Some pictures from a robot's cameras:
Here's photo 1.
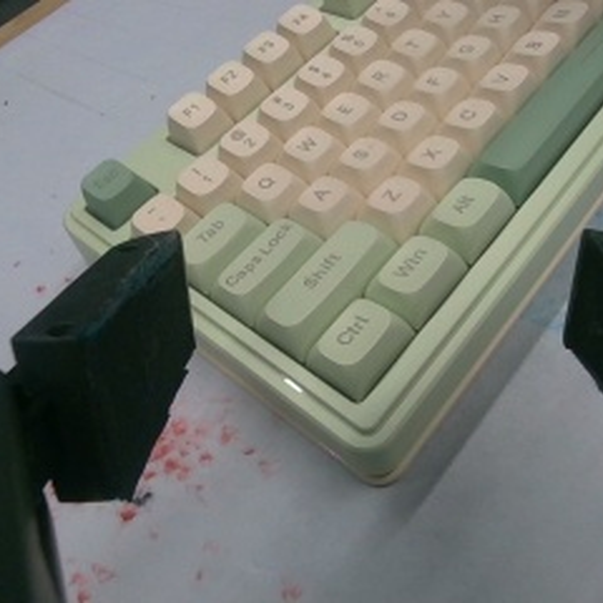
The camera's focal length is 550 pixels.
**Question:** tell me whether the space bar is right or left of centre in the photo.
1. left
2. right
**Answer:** 2

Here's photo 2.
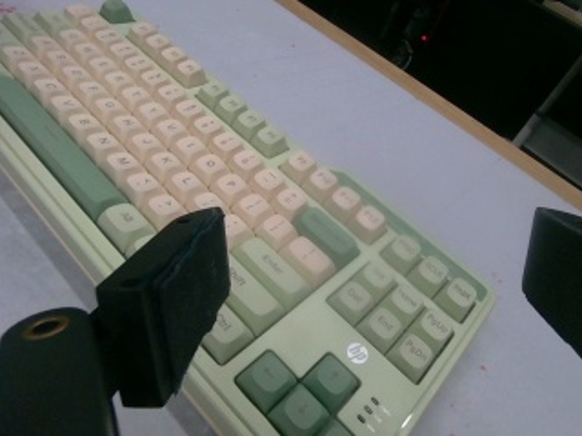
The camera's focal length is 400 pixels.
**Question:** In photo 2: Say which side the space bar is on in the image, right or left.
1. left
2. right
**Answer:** 1

